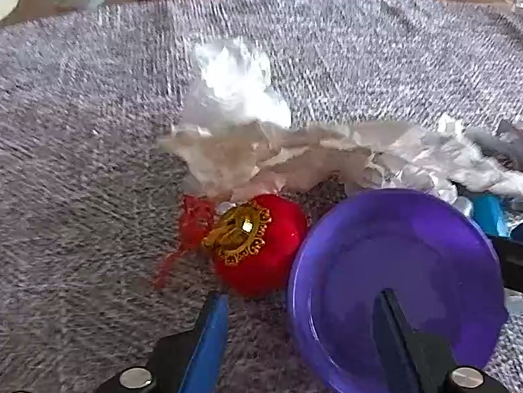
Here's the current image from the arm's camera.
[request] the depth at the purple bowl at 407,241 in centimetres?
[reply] 14.0
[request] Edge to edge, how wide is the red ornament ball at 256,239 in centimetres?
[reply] 2.9
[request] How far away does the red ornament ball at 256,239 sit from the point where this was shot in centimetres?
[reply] 13.2
